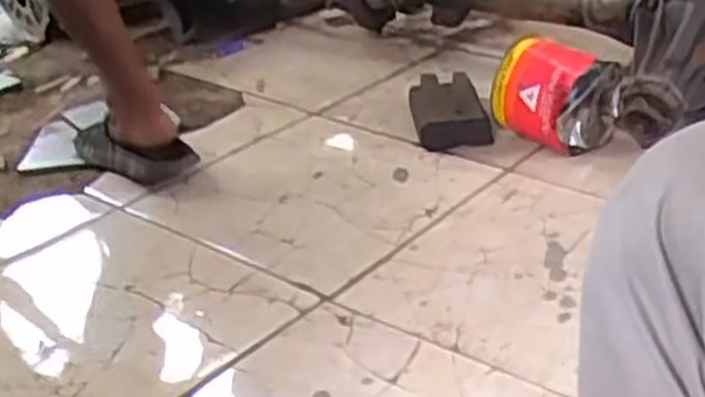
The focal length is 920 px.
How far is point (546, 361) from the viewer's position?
97.9cm

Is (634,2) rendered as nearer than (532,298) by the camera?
No

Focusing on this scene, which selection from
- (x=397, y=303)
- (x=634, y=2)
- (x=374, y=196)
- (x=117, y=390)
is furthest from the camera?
(x=634, y=2)

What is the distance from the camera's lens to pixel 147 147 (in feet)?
4.461

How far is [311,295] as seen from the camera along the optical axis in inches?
44.16

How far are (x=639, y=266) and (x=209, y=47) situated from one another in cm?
155.5

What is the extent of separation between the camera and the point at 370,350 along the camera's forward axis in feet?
3.339

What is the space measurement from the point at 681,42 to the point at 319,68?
0.697 meters

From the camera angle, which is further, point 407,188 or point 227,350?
point 407,188

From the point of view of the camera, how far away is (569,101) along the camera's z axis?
134.1cm

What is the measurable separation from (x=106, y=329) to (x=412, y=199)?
45.2cm

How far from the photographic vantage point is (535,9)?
1630 mm

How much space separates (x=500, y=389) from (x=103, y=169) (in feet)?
2.439

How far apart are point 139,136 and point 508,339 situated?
630 millimetres

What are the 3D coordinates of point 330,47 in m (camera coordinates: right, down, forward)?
(-0.039, -0.292, 1.815)

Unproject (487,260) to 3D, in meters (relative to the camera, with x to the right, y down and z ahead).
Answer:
(0.173, 0.080, 1.166)

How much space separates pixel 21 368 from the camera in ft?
3.398

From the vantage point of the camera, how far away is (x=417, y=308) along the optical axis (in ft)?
3.575

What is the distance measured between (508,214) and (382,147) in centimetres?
29.0

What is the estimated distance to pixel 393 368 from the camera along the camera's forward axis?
99.3cm

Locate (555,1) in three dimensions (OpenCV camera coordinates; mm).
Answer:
(357, -347, 1600)

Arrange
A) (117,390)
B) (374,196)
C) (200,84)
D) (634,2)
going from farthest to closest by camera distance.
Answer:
(200,84), (634,2), (374,196), (117,390)

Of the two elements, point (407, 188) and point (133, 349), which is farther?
point (407, 188)
